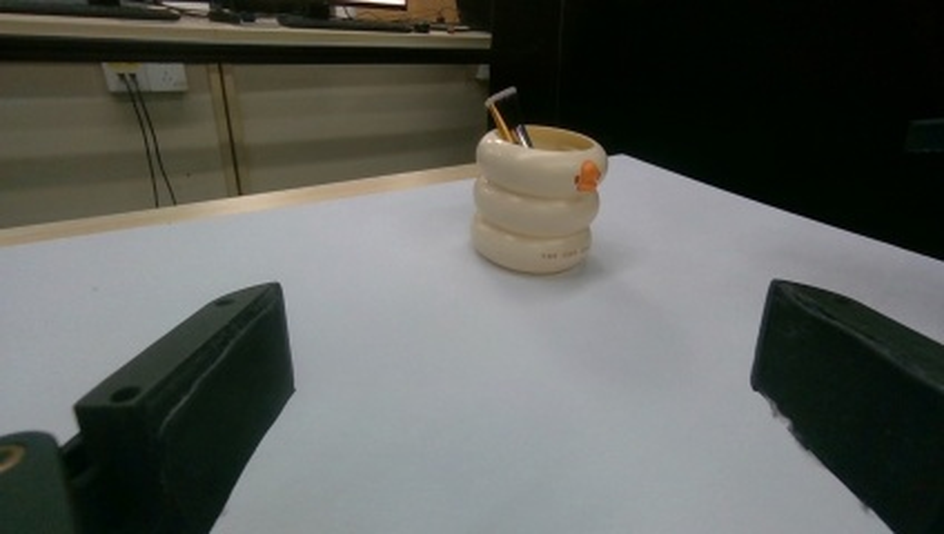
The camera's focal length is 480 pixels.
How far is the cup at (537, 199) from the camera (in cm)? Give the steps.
Actual size ≈ 9.3 cm
Endpoints: (474, 195), (596, 203)
Apparent size = sqrt((596 - 474)^2 + (203 - 195)^2) = 122 px
Distance = focal length * actual size / apparent size = 480 * 9.3 / 122 = 36.6 cm
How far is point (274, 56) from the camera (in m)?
1.061
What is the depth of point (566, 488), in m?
0.214
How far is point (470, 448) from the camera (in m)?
0.229
